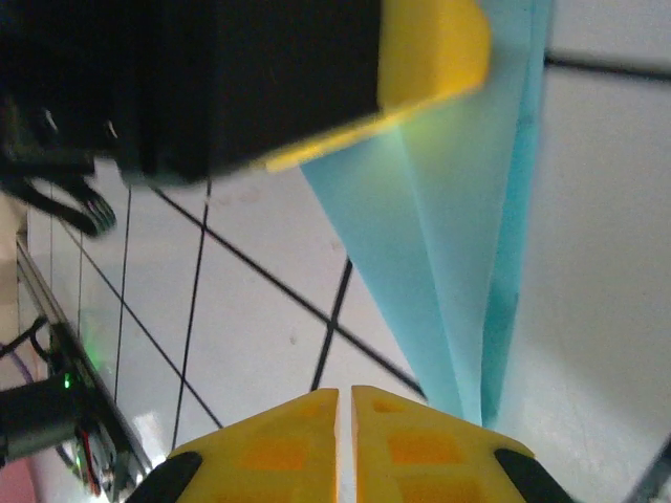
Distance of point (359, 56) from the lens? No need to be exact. 8 cm.
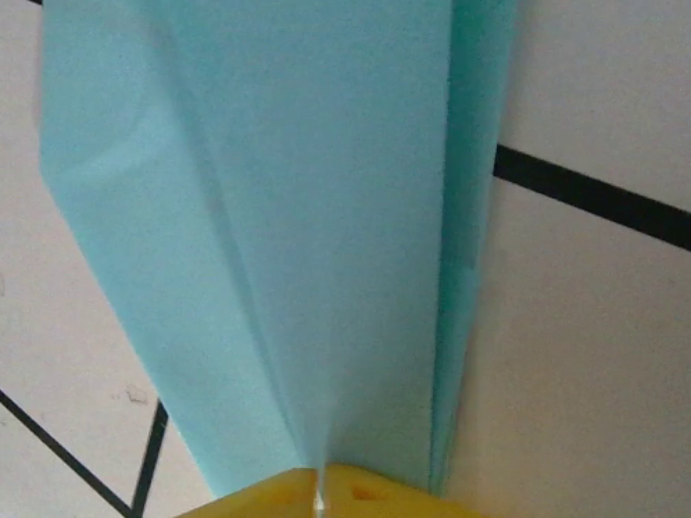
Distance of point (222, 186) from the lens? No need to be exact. 9 cm.
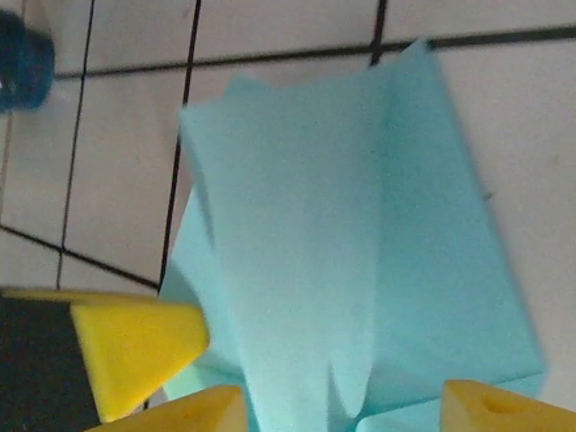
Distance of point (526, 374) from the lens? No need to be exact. 13 cm.
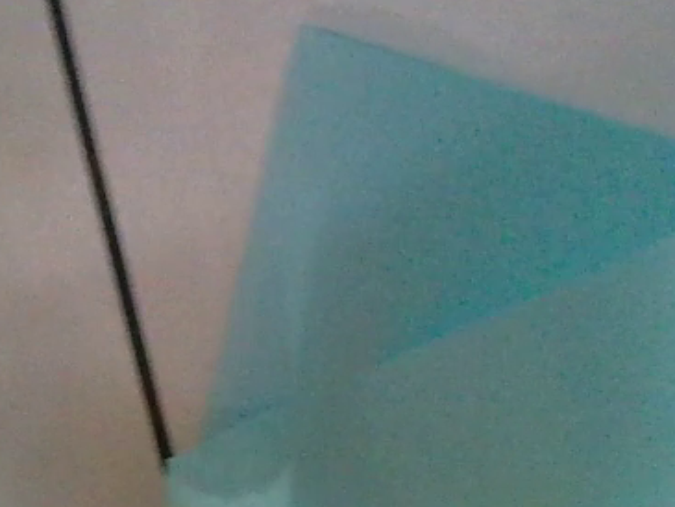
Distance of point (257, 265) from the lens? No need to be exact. 10 cm.
